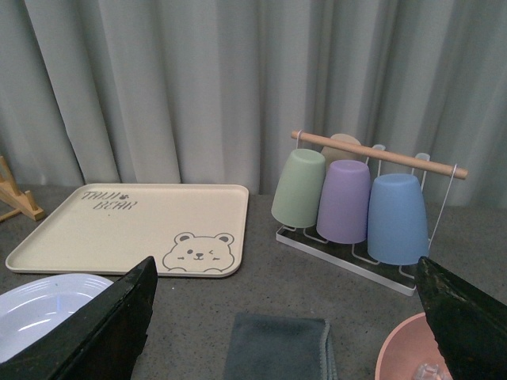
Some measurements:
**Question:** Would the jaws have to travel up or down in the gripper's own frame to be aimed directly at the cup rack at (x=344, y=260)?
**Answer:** Down

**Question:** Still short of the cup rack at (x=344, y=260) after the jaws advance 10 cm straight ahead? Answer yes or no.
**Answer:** Yes

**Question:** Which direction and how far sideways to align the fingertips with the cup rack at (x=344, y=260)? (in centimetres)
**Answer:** Right by 13.4 cm

